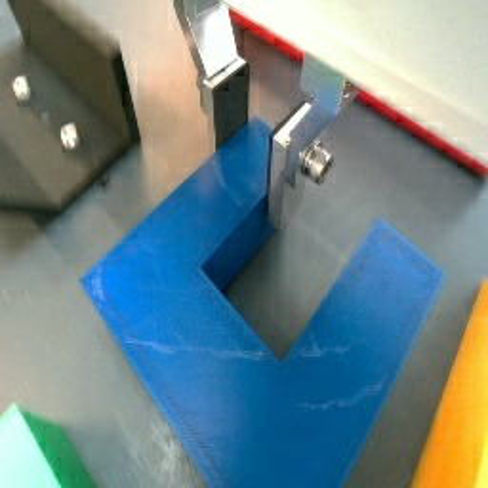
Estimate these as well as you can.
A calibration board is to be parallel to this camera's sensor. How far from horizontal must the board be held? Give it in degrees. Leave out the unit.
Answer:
32
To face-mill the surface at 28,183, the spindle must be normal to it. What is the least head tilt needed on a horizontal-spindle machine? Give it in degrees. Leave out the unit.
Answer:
37
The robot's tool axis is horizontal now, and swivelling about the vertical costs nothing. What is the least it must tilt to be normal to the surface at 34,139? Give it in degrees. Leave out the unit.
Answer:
89
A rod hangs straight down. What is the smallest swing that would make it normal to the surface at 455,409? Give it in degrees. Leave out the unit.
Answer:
89
